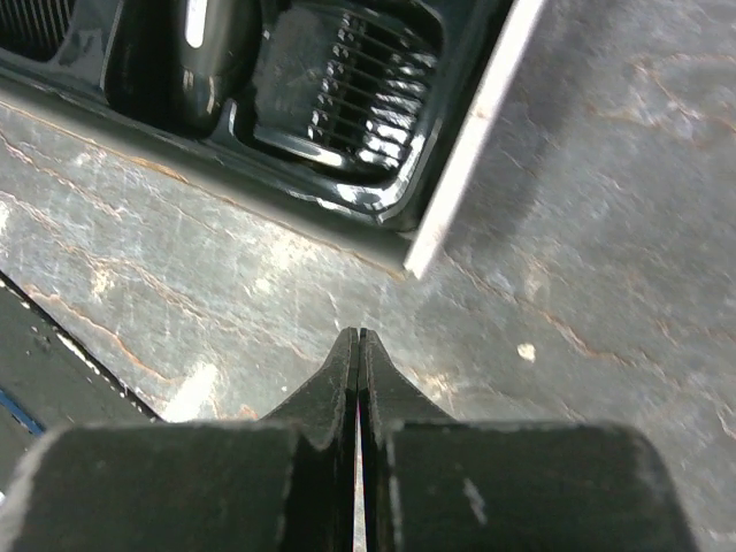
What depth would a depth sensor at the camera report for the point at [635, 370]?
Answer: 171 millimetres
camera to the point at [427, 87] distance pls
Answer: 135 millimetres
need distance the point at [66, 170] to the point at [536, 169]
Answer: 222 millimetres
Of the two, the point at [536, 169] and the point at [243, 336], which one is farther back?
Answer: the point at [243, 336]
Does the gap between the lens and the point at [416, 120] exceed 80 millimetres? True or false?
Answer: true
